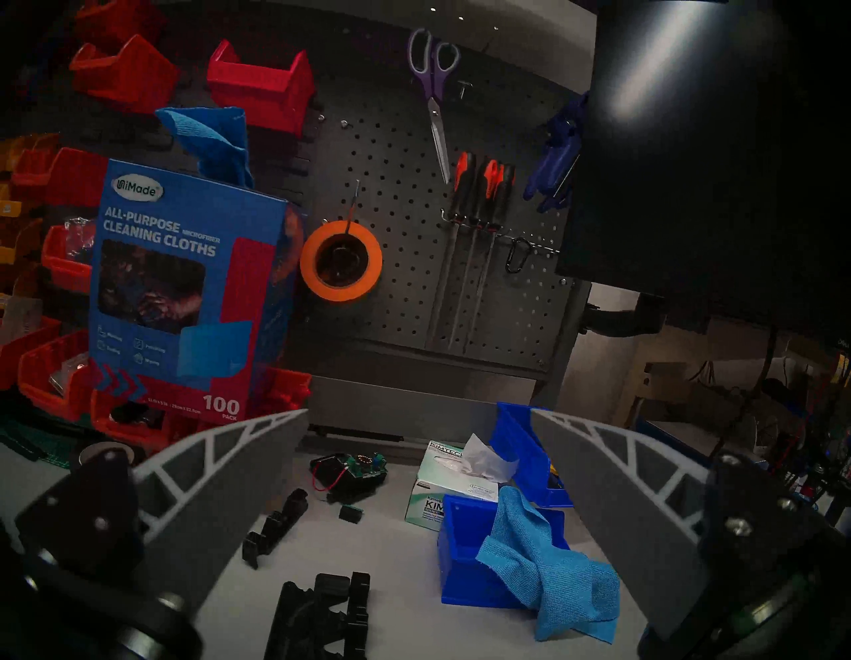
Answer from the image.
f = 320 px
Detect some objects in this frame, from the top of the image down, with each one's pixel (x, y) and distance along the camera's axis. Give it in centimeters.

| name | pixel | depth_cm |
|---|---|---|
| purple scissors | [432, 77] | 38.7 |
| red plastic bin | [276, 99] | 33.5 |
| blue cloth | [218, 137] | 26.4 |
| screwdriver | [505, 180] | 48.8 |
| screwdriver | [486, 182] | 48.4 |
| screwdriver | [460, 205] | 48.7 |
| red plastic bin | [175, 427] | 33.2 |
| blue plastic bin | [513, 438] | 49.2 |
| white green tissue box | [439, 473] | 45.6 |
| black plastic part | [347, 513] | 42.5 |
| blue plastic bin | [466, 522] | 40.7 |
| black plastic part | [276, 525] | 34.8 |
| blue cloth | [568, 589] | 29.0 |
| black plastic part | [303, 622] | 22.8 |

